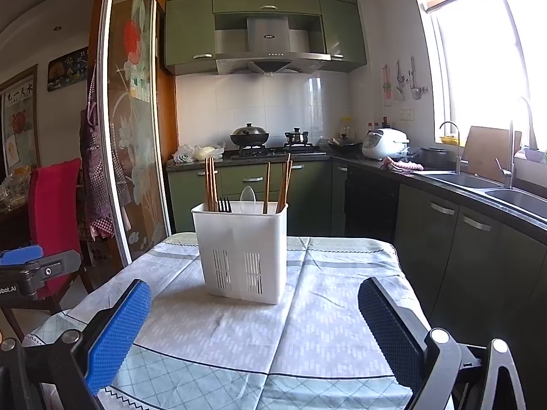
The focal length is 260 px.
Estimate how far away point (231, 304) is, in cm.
40.7
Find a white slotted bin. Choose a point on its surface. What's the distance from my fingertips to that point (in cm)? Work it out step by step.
Where the fingertips would meet: at (253, 283), depth ≈ 12.9 cm
White slotted bin: at (243, 248), depth ≈ 38.0 cm
Ahead = object depth - fingertip depth = 38.0 - 12.9 = 25.1 cm
Right of the fingertips ≈ -1.3 cm
Down from the fingertips ≈ 1.7 cm
Straight-line distance = √(ahead² + right² + down²) = √(25.1² + (-1.3)² + 1.7²) = 25.2 cm
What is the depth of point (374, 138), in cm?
150.8
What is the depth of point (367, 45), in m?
1.76
